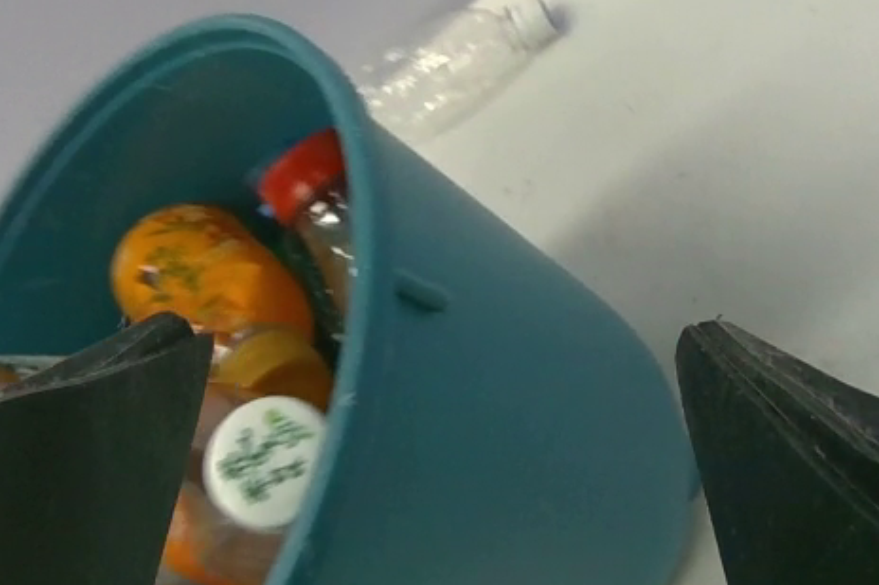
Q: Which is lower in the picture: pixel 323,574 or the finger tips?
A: pixel 323,574
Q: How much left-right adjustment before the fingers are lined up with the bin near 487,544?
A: 1.2 centimeters right
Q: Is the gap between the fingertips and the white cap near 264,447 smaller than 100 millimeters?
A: yes
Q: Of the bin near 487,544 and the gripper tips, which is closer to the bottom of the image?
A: the bin near 487,544
